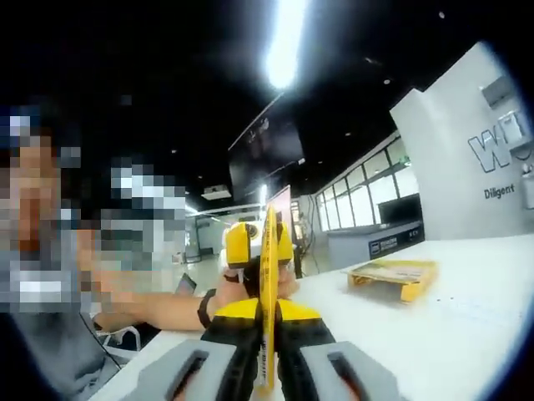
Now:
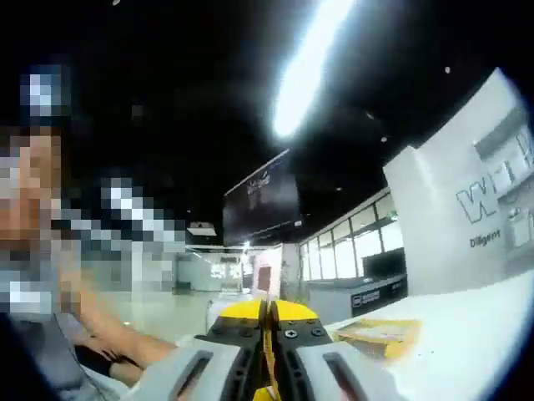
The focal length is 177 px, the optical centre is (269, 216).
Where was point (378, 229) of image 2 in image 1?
[392, 174]
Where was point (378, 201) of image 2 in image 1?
[389, 146]
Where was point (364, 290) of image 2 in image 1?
[381, 236]
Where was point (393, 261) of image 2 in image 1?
[409, 207]
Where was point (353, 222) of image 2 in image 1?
[366, 169]
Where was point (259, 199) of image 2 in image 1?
[261, 146]
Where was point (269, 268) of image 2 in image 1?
[279, 214]
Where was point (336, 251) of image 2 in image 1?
[352, 200]
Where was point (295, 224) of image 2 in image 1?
[299, 162]
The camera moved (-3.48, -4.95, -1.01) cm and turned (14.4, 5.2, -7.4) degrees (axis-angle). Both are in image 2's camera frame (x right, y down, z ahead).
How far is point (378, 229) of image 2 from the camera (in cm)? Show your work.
Same point in image 1: (392, 174)
Lens distortion: too large to triangulate
Depth by eye ≈ 334.5 cm
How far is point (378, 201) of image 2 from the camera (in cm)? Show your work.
Same point in image 1: (389, 146)
Lens distortion: too large to triangulate
Depth by eye ≈ 339.0 cm
